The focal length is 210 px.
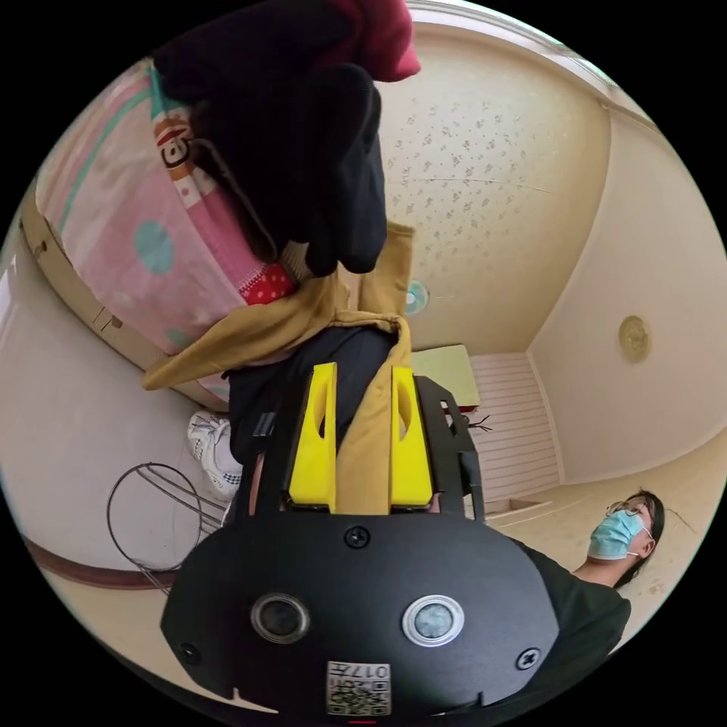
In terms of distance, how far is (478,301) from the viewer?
282.3cm

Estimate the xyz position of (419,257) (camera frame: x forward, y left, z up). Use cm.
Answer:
(226.5, -62.3, 134.5)

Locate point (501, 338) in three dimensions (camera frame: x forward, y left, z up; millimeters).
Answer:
(3507, -2520, 606)

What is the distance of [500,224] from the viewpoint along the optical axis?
1761 mm

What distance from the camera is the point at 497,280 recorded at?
2450 mm

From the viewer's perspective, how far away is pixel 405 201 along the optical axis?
169.6cm

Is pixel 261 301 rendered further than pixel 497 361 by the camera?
No

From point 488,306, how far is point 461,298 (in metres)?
0.505

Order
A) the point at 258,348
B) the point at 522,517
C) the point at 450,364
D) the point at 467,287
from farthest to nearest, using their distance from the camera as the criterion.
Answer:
the point at 450,364 > the point at 467,287 > the point at 522,517 > the point at 258,348

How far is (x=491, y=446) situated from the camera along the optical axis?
318.6cm

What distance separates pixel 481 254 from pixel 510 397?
265.2 cm

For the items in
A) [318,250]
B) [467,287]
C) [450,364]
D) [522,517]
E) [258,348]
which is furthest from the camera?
[450,364]

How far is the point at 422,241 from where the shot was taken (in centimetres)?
209.3

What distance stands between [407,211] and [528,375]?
3716mm

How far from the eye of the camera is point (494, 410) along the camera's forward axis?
341.9 centimetres

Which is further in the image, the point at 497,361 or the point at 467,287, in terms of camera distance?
the point at 497,361

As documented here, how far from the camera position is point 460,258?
7.339ft

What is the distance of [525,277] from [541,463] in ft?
10.112

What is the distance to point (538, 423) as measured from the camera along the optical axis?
3.107 metres

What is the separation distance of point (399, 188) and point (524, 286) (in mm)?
2220

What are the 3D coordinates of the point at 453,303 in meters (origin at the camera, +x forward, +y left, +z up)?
(2.898, -1.278, 0.999)

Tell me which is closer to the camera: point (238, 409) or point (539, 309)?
point (238, 409)

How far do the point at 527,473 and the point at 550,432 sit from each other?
0.927 meters
